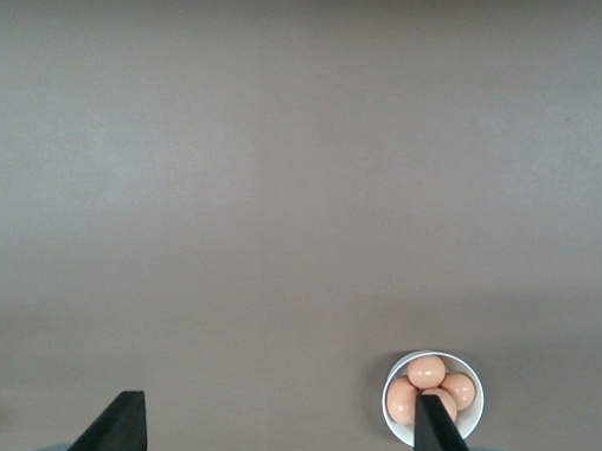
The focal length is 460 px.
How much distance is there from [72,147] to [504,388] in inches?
23.94

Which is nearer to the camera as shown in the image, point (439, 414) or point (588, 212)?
point (439, 414)

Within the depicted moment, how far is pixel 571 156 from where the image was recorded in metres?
0.540

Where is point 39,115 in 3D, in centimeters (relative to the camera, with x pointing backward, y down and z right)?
(-56.5, -13.4, -31.7)

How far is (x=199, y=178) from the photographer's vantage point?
0.561 metres

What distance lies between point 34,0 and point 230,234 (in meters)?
0.364

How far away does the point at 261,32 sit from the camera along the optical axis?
0.550m

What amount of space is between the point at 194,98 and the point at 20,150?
0.224 m

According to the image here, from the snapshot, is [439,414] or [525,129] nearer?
[439,414]

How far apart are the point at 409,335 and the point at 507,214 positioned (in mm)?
189

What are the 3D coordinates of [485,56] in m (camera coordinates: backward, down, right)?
(-0.539, -0.201, 0.218)

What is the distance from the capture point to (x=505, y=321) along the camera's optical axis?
55.1 centimetres

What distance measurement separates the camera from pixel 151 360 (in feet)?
1.880

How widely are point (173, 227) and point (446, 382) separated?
1.225 feet

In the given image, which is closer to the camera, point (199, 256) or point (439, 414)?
point (439, 414)

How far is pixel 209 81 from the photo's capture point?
55.5cm

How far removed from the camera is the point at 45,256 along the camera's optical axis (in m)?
0.573

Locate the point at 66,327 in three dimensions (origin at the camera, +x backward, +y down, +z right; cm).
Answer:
(-57.6, 12.8, -29.3)

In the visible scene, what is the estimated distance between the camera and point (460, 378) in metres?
0.525

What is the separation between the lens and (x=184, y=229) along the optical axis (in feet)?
1.851

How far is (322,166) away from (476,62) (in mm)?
220
